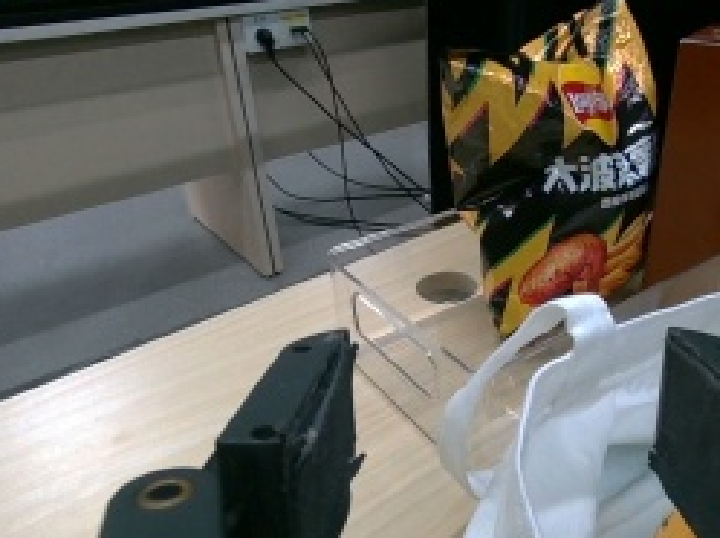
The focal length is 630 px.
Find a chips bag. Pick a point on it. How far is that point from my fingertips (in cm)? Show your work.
Where the fingertips would meet: at (510, 372), depth ≈ 11.4 cm
Chips bag: at (547, 105), depth ≈ 34.9 cm
Ahead = object depth − fingertip depth = 34.9 − 11.4 = 23.5 cm
Right of the fingertips ≈ 4.1 cm
Down from the fingertips ≈ -13.2 cm
Distance = √(ahead² + right² + down²) = √(23.5² + 4.1² + (-13.2)²) = 27.3 cm
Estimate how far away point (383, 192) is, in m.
2.19
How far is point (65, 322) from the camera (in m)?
1.61
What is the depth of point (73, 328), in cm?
159.6
